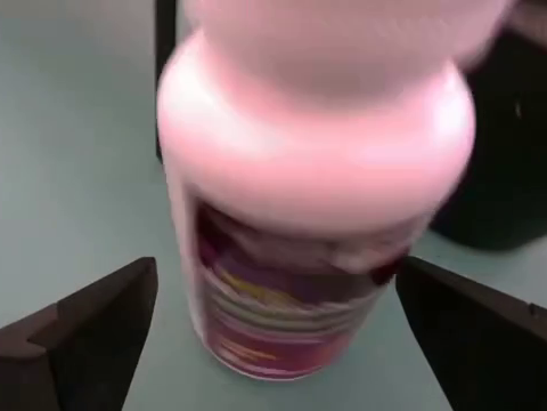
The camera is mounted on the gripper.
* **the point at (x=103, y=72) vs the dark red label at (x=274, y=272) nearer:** dark red label at (x=274, y=272)
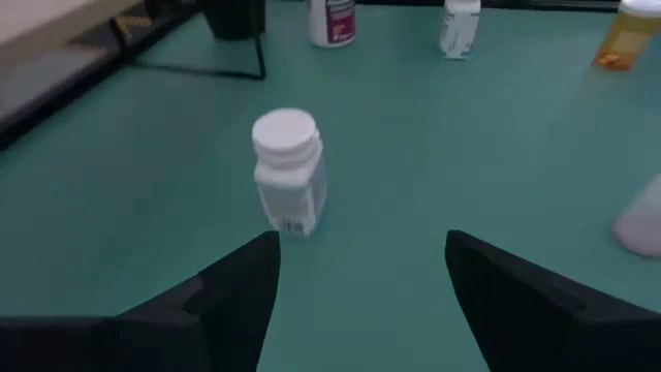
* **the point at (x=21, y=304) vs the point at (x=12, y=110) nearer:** point at (x=21, y=304)
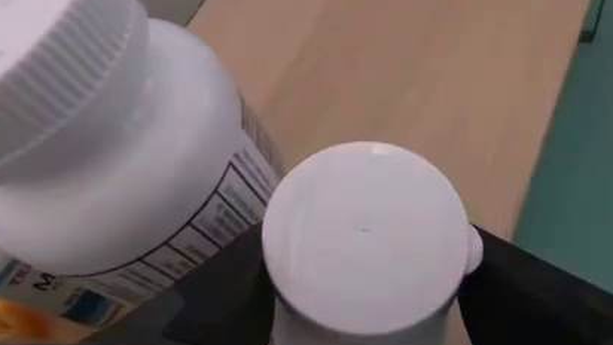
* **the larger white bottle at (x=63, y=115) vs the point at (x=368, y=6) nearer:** larger white bottle at (x=63, y=115)
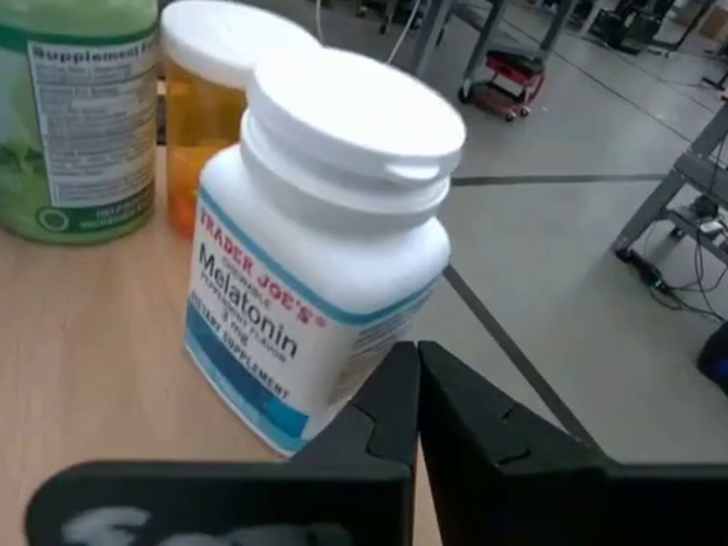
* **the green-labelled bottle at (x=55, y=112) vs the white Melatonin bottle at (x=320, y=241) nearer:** white Melatonin bottle
